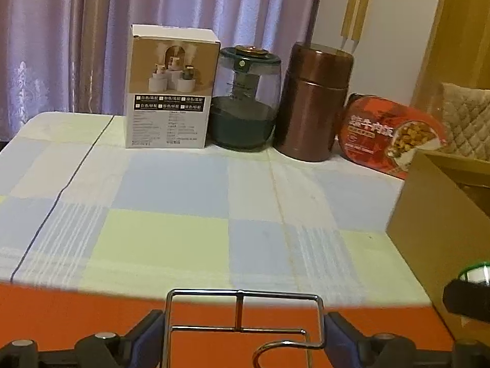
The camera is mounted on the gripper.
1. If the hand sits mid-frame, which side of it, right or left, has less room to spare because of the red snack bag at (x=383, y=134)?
Right.
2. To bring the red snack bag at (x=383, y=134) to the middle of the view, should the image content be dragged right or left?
Left.
